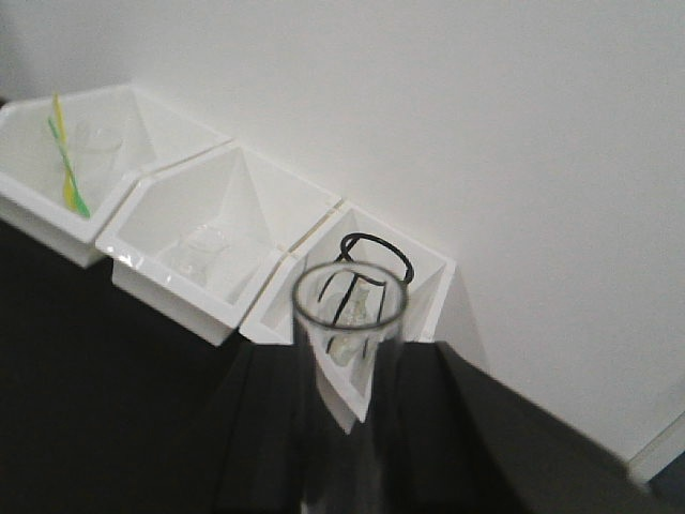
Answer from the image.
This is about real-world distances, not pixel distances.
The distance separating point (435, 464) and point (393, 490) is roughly 1.1 cm.
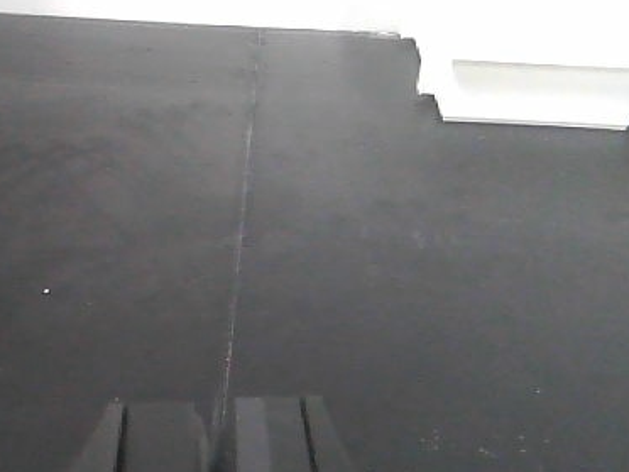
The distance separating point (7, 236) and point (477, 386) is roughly 25.1 cm.
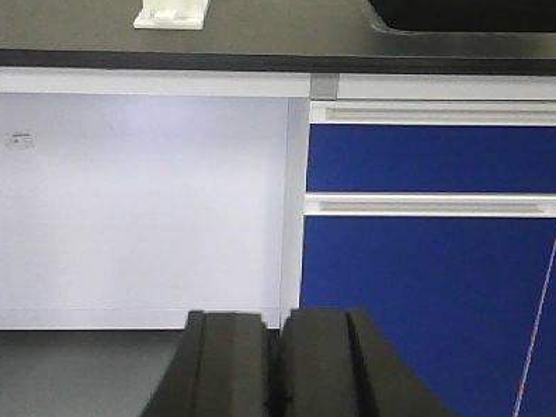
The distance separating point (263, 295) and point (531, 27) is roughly 79.2 cm.
